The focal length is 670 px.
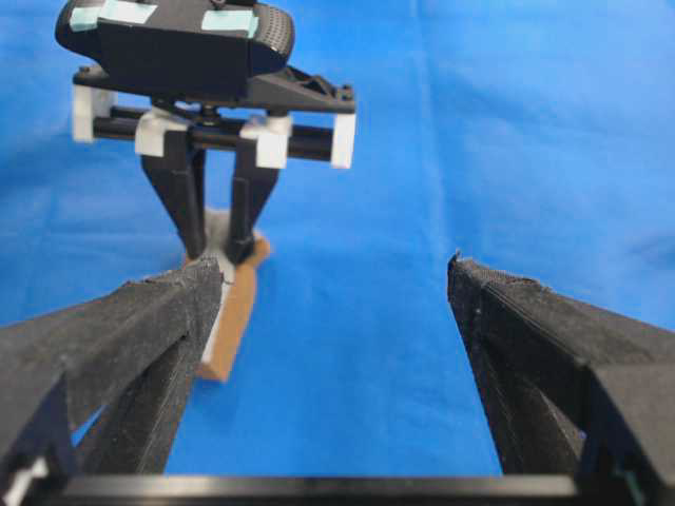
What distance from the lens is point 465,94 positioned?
0.52m

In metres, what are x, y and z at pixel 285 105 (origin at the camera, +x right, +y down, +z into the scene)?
(-0.018, -0.065, 0.303)

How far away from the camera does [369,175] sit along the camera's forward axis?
0.47 meters

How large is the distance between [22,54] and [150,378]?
49.6 centimetres

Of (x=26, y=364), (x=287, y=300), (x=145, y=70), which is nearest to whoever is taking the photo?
(x=26, y=364)

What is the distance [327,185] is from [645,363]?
0.38 metres

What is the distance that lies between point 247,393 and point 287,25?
21.2 cm

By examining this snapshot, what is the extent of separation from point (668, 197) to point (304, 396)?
11.16 inches

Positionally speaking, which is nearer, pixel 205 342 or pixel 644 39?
pixel 205 342

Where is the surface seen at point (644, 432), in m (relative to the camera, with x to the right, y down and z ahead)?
(0.042, 0.024, 0.087)

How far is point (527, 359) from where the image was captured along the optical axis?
0.11m

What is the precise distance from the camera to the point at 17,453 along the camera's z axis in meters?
0.09

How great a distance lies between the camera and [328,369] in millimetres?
393

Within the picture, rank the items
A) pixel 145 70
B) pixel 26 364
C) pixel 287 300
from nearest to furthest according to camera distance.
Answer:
pixel 26 364, pixel 145 70, pixel 287 300

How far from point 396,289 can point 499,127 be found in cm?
16.1

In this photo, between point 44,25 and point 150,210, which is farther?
point 44,25

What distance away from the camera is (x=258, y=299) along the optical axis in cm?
41.9

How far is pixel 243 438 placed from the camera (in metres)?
0.37

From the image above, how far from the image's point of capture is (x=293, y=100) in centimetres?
30.1

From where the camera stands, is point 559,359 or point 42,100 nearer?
point 559,359

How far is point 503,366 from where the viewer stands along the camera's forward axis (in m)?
0.14

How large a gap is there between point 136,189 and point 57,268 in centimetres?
7.7

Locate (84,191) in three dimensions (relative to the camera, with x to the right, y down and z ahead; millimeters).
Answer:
(-168, -40, 467)
